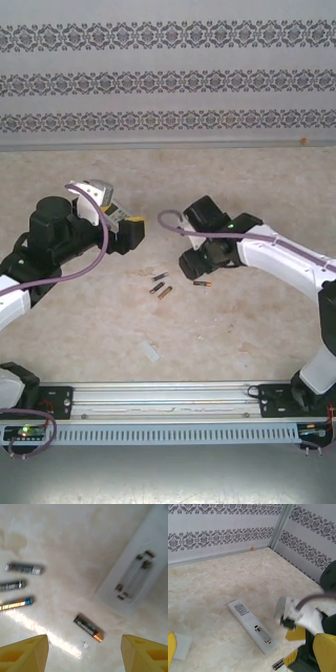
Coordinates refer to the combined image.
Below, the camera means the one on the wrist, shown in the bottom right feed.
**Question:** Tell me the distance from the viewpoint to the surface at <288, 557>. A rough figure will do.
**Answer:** 0.83 meters

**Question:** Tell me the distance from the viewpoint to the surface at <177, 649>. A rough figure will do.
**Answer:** 0.29 meters

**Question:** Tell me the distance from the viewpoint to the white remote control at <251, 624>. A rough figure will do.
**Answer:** 0.39 meters

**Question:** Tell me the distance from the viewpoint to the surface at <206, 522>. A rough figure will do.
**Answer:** 0.51 meters

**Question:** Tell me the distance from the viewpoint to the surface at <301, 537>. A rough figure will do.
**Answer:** 0.74 meters

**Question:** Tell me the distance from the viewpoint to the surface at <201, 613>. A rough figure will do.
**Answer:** 0.39 meters

